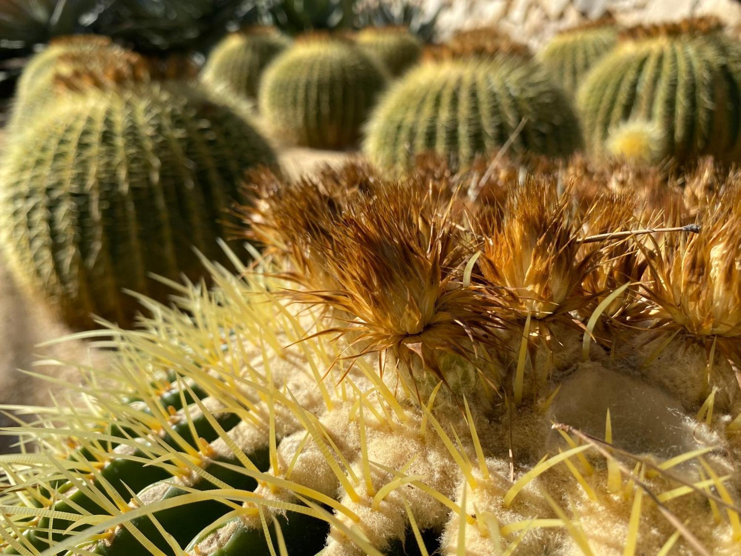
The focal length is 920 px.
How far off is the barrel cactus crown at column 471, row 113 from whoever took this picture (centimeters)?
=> 200.6
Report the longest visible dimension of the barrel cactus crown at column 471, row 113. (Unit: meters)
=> 0.450
